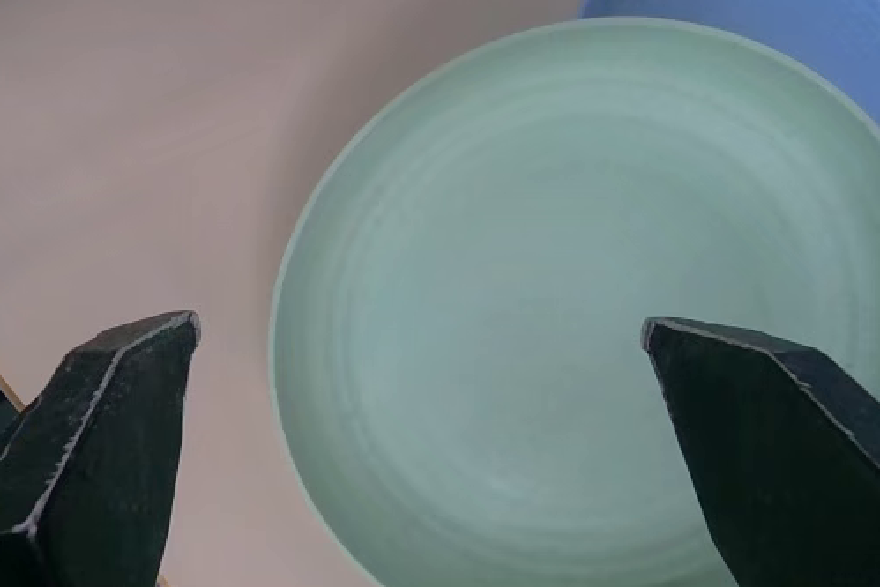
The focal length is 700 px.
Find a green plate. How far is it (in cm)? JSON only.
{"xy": [607, 334], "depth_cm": 23.6}
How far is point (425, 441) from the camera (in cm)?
22.9
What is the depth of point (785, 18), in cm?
26.1
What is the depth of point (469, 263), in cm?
23.1
